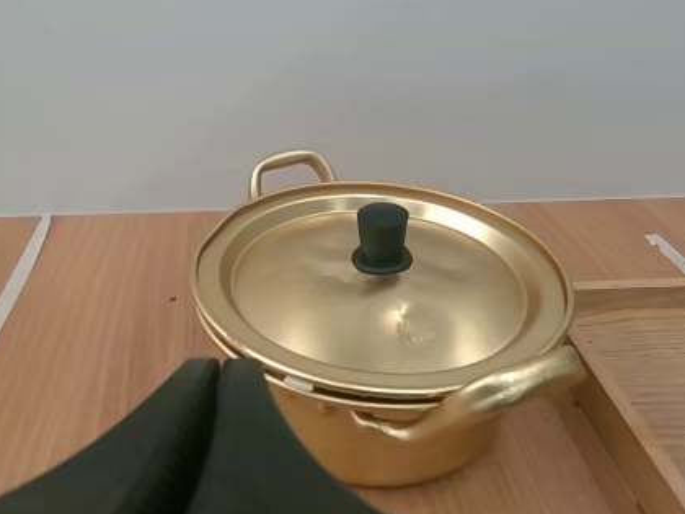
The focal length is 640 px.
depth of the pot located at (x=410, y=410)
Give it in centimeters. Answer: 22.2 centimeters
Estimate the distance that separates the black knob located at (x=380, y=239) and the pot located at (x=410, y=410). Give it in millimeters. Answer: 81 millimeters
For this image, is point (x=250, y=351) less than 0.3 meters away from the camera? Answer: Yes
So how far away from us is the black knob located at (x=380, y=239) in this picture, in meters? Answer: 0.275 meters
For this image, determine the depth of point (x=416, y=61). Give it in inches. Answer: 17.6 inches
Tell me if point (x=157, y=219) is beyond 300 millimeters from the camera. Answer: Yes
